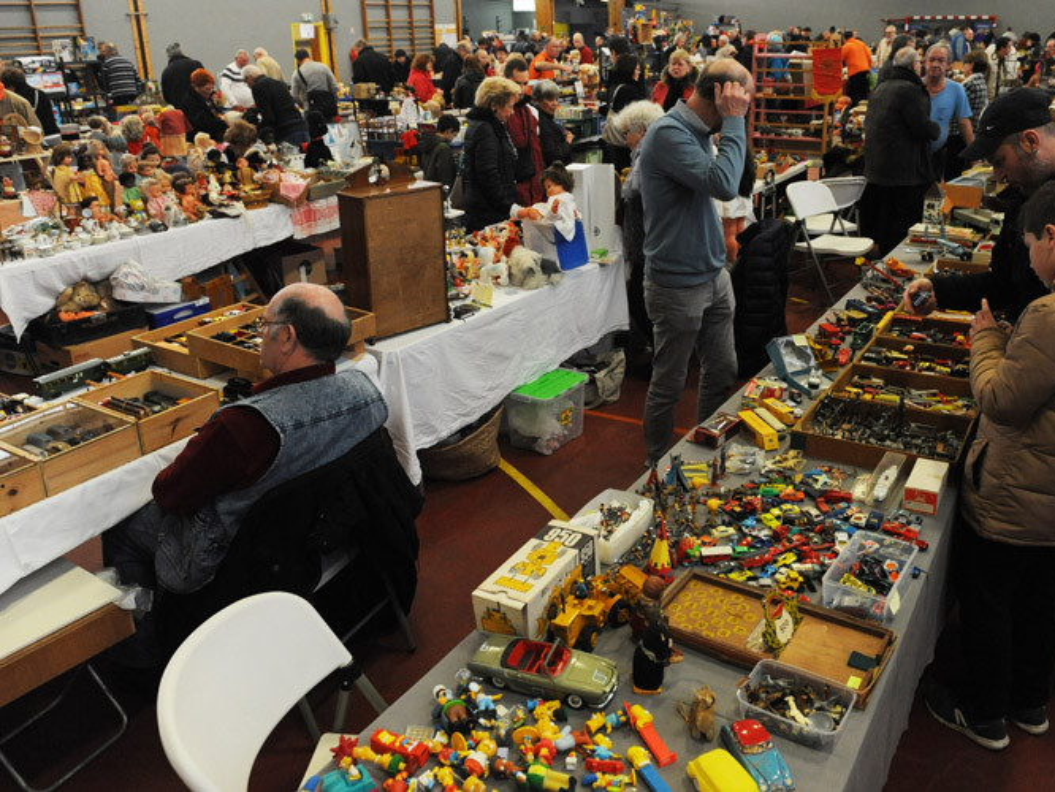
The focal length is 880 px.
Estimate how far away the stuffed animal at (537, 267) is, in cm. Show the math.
Edges: (507, 273), (562, 273)
True size ~ 28.1 cm
Size in pixels = 562 - 507 = 55 px
Distance from the camera = focal length * true size / size in pixels = 880 * 28.1 / 55 = 449.6 cm
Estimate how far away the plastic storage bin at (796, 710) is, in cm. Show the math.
Edges: (740, 683), (844, 724)
True size ~ 22.5 cm
Size in pixels = sqrt((844 - 740)**2 + (724 - 683)**2) = 112 px
Distance from the camera = focal length * true size / size in pixels = 880 * 22.5 / 112 = 176.8 cm
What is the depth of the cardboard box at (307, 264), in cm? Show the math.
Edges: (280, 266), (326, 266)
True size ~ 27.7 cm
Size in pixels = 326 - 280 = 46 px
Distance from the camera = focal length * true size / size in pixels = 880 * 27.7 / 46 = 529.9 cm
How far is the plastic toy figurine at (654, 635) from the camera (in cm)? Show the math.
Edges: (654, 575), (654, 695)
True size ~ 24.7 cm
Size in pixels = 695 - 575 = 120 px
Distance from the camera = focal length * true size / size in pixels = 880 * 24.7 / 120 = 181.1 cm
